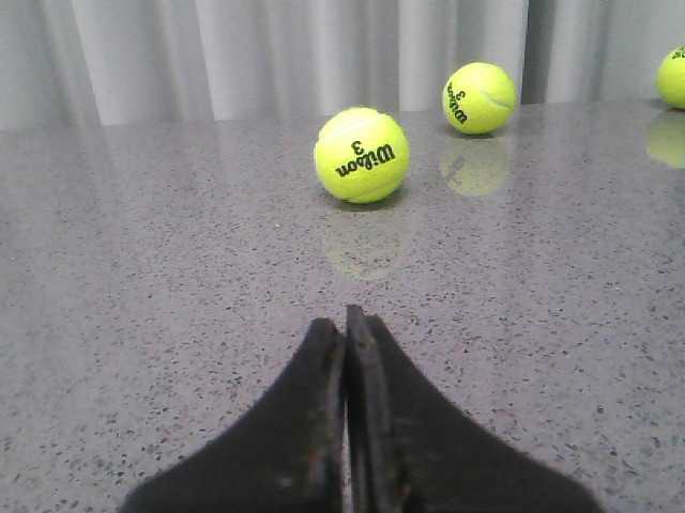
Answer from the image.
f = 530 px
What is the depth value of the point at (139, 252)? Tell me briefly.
It's 0.325 m away.
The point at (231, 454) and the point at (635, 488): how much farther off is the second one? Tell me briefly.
Roughly 0.099 m.
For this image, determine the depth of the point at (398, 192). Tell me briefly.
Close to 0.390 m.
